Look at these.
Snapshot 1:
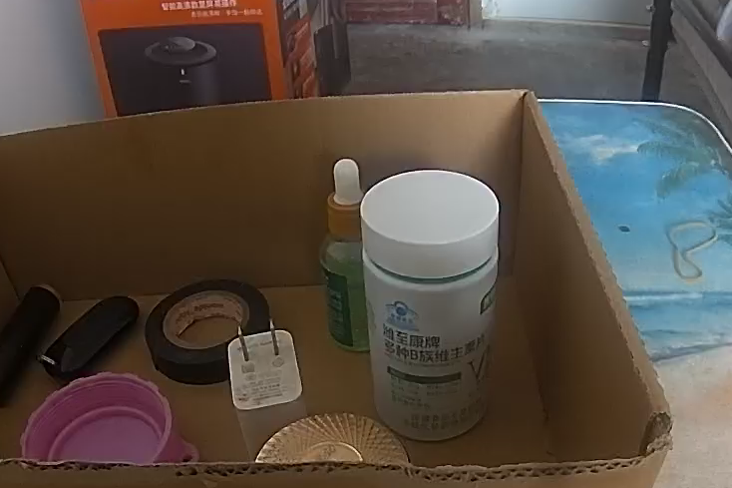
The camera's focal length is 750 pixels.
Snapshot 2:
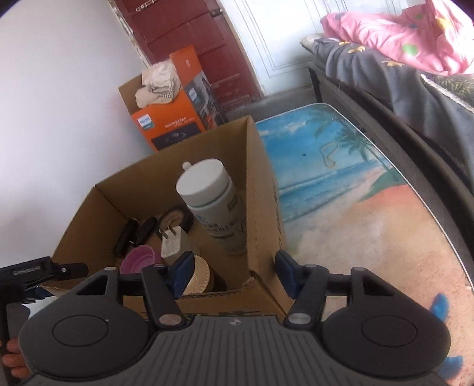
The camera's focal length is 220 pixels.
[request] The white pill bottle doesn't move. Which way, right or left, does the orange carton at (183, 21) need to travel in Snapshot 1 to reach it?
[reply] right
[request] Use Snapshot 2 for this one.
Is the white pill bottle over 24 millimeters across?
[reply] yes
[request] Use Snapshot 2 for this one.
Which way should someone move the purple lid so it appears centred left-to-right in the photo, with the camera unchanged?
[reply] right
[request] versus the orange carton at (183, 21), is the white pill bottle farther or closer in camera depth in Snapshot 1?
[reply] closer
